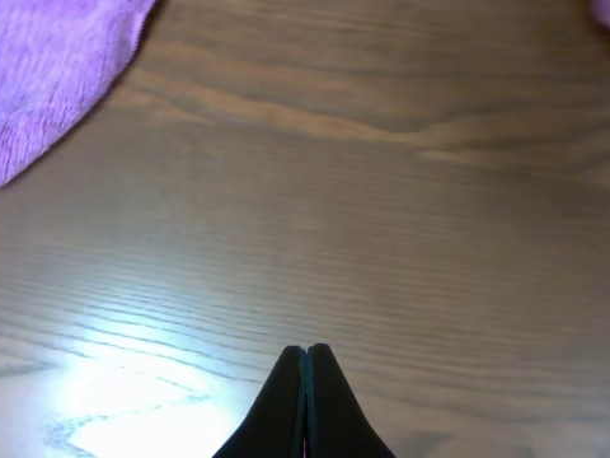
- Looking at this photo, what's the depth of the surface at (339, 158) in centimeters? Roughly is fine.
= 28
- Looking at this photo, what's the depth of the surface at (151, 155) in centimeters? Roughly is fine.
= 28
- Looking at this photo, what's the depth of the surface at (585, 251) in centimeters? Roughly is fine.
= 27
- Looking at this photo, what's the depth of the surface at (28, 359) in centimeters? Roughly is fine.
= 28
